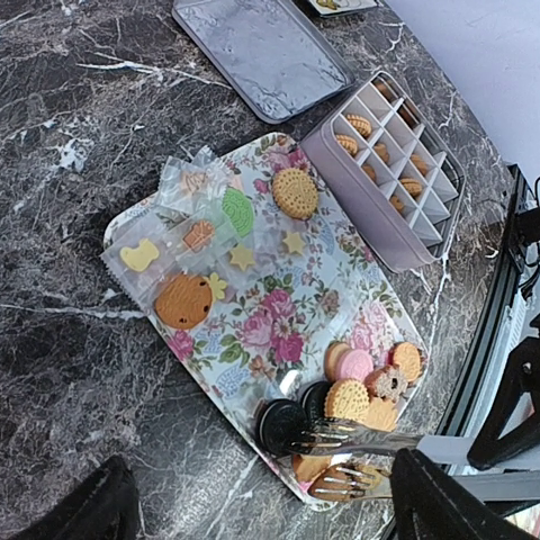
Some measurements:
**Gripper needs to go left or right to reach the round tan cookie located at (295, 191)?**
right

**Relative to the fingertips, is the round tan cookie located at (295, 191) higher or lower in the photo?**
higher

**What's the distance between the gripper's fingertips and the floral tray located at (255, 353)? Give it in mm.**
209

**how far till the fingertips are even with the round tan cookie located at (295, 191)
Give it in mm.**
286

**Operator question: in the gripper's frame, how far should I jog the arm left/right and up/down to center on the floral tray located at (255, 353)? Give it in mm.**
4 left, 94 down

